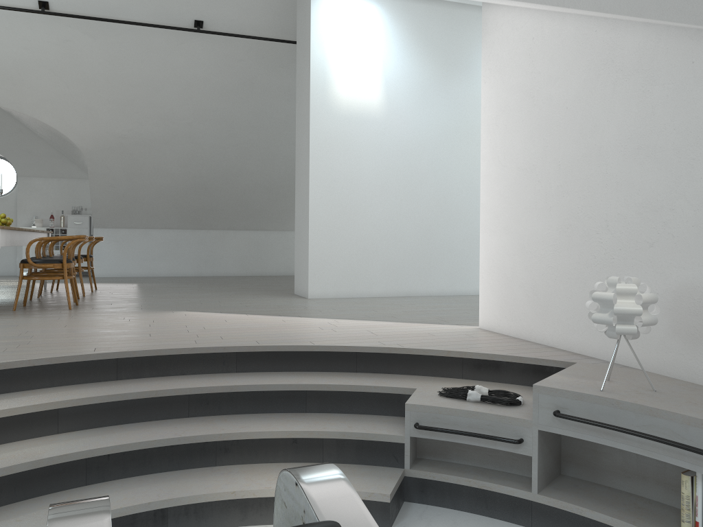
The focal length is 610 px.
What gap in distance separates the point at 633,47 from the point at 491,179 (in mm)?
1554

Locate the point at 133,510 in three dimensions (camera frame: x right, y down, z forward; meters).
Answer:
(-0.98, 1.19, 2.74)

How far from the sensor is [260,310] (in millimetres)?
6001

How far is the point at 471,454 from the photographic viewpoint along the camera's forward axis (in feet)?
10.7

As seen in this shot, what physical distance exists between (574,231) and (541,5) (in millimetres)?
1419

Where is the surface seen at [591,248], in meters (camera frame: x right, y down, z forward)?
(1.44, 0.02, 3.66)

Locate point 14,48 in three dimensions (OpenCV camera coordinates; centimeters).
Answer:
(-445, -260, 804)

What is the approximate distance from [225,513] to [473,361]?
171cm

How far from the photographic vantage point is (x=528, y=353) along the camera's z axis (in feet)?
12.4

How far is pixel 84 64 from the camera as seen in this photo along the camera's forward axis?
8422mm

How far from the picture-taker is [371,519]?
1671 mm

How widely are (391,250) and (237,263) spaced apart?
5240 millimetres

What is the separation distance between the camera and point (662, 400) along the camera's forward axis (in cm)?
264

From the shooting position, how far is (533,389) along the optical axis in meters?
2.92

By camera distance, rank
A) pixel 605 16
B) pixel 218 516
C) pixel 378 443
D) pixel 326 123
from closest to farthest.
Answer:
pixel 218 516 < pixel 378 443 < pixel 605 16 < pixel 326 123

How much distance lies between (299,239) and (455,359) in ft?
13.8

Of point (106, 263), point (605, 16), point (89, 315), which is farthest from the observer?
point (106, 263)

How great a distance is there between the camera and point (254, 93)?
9394mm

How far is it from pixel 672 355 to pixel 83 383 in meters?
3.26

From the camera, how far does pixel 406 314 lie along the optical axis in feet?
18.9

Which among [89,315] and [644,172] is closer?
[644,172]

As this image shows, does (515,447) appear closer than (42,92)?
Yes
